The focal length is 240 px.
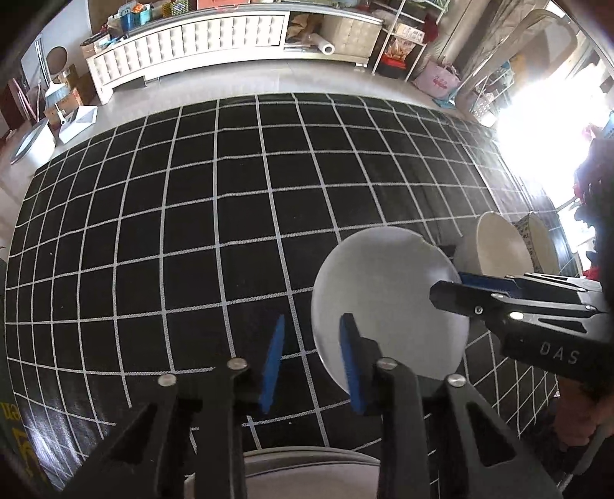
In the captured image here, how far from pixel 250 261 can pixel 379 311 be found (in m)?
0.106

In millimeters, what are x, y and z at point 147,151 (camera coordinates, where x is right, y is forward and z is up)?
(-188, 202, 122)

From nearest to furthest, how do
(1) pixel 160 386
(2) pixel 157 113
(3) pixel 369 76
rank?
(1) pixel 160 386 → (2) pixel 157 113 → (3) pixel 369 76

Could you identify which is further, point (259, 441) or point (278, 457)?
point (259, 441)

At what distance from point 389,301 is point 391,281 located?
0.046 feet

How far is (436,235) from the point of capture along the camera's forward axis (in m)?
0.228

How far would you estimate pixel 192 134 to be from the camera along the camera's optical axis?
219 mm

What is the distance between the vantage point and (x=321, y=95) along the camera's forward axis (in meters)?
0.280

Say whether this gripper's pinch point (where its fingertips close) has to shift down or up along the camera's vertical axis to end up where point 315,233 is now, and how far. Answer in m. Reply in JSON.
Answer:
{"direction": "up", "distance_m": 0.056}

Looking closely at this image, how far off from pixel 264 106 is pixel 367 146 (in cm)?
14.1

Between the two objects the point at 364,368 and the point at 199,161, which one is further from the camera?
the point at 199,161

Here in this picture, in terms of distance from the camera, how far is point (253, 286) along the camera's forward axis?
17.7 centimetres

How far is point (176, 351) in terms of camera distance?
0.484 feet

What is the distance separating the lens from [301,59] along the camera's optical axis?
42.87 inches

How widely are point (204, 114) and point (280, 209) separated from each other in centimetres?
17.6

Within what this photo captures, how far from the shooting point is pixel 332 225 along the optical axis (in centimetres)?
20.8

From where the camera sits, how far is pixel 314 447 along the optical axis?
4.25 inches

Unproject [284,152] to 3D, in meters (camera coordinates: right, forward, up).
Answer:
(-0.027, 0.229, 0.110)

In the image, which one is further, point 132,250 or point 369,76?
point 369,76

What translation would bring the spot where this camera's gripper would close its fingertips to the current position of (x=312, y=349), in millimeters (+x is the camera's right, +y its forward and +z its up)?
(2, 37, -35)

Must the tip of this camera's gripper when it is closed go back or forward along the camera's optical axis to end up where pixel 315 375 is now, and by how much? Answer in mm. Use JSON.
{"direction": "forward", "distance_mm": 31}

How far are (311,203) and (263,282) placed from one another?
0.280ft

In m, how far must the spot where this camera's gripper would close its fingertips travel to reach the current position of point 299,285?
0.055

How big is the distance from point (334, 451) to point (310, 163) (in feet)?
0.814

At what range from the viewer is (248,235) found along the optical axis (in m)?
0.190

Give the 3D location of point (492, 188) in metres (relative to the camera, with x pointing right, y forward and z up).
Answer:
(0.306, 0.294, 0.115)

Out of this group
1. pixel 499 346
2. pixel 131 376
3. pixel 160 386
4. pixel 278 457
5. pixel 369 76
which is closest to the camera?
pixel 160 386
